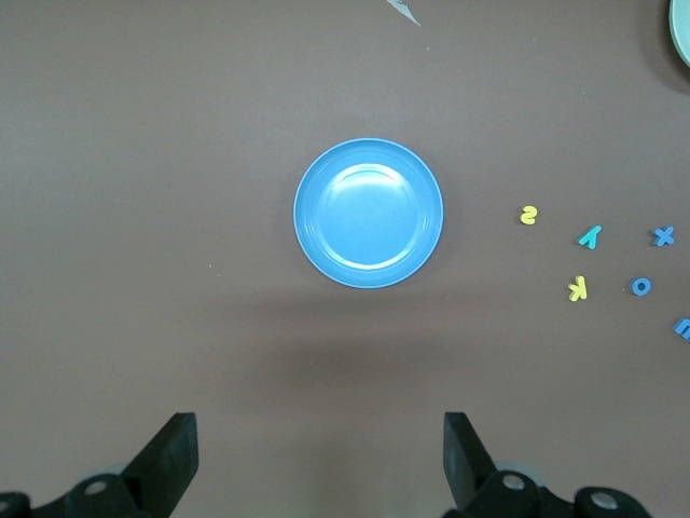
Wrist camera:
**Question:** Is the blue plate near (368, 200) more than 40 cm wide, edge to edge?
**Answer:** no

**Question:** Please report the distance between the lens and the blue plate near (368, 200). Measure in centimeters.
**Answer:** Somewhere near 56.7 cm.

